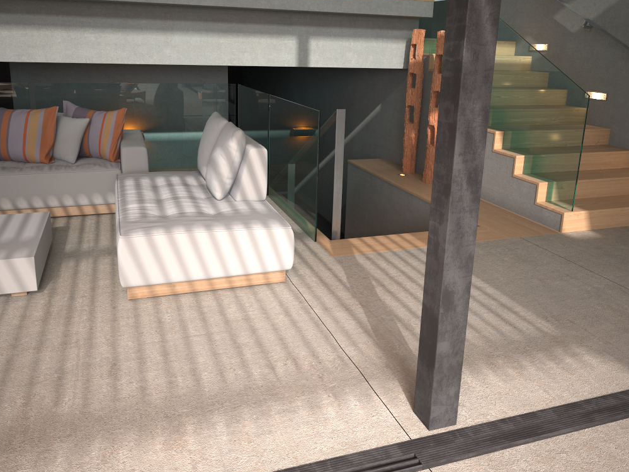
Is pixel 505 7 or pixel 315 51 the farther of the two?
pixel 505 7

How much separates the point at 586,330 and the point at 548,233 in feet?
5.55

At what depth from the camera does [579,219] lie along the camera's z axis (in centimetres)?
459

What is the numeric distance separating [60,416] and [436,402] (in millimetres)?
1446

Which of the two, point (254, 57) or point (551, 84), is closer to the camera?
point (551, 84)

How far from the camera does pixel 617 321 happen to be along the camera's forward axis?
312 centimetres

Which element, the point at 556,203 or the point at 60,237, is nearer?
the point at 60,237

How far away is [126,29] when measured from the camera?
208 inches

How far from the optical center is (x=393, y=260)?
388 cm

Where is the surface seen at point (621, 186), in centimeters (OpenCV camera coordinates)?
(280, -45, 508)

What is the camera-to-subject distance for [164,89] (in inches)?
239

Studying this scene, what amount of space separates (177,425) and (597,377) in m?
1.85

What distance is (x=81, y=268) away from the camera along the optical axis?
3.59 meters

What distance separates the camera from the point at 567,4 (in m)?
5.92

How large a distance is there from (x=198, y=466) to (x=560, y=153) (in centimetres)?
387

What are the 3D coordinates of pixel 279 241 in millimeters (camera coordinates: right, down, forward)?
(-209, 32, 3304)

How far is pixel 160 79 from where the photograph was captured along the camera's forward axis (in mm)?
7104

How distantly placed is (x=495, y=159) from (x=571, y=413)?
3.34m

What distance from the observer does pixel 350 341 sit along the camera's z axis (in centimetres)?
283

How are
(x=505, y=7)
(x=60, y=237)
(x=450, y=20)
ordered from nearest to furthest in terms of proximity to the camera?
(x=450, y=20) < (x=60, y=237) < (x=505, y=7)

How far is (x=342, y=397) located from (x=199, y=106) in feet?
15.2

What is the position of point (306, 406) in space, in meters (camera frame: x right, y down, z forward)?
(-0.03, 0.69, 2.33)

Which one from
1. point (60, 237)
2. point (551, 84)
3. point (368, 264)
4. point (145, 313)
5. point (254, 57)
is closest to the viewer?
point (145, 313)
